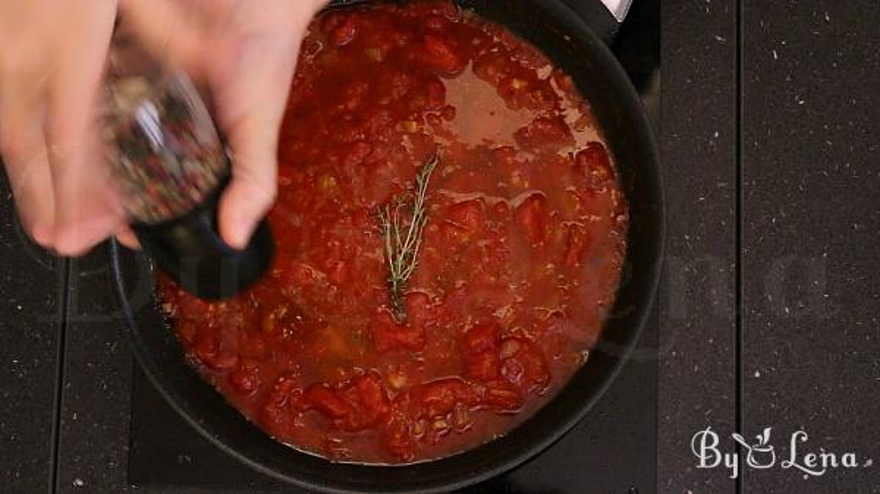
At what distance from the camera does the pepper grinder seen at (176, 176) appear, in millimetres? It's roughly 667mm from the lens.
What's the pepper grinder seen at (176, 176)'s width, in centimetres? Something like 4.6cm.
